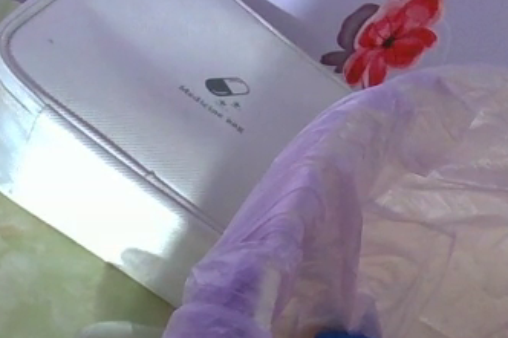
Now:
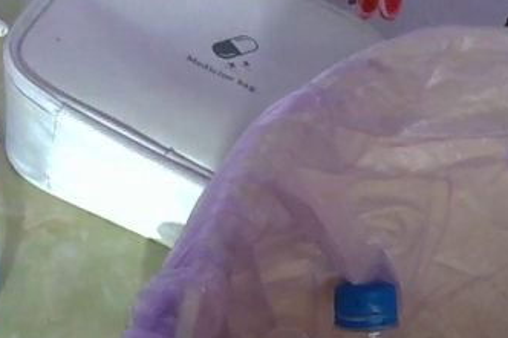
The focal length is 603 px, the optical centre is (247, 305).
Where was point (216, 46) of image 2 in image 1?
[209, 82]
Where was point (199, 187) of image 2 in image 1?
[175, 214]
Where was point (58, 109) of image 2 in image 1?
[40, 110]
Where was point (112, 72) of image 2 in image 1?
[102, 85]
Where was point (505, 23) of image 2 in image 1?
hidden
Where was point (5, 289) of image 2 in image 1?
out of view
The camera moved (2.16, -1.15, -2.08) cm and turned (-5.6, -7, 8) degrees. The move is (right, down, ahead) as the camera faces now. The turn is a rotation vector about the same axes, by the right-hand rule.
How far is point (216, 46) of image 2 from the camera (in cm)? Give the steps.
Match in image 1: (209, 82)
Lens distortion: small
Corrected for the turn = (209, 82) rotated by (5.6, 7, -8) degrees = (246, 16)
Parallax in x = 246 - 216 = 30 px
Pixels from centre = 246 - 247 = -1 px
Depth = (focal length * move right - pixels from centre * move ahead) / parallax = (603 * 2.16 - (-1) * (-2.08)) / 30 = (1302.48 - 2.08) / 30 = 1300.4 / 30 = 43.3 cm
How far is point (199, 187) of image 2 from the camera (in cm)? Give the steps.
Match in image 1: (175, 214)
Lens distortion: small
Corrected for the turn = (175, 214) rotated by (5.6, 7, -8) degrees = (232, 160)
Parallax in x = 232 - 199 = 33 px
Pixels from centre = 232 - 247 = -15 px
Depth = (focal length * move right - pixels from centre * move ahead) / parallax = (603 * 2.16 - (-15) * (-2.08)) / 33 = (1302.48 - 31.2) / 33 = 1271.28 / 33 = 38.5 cm
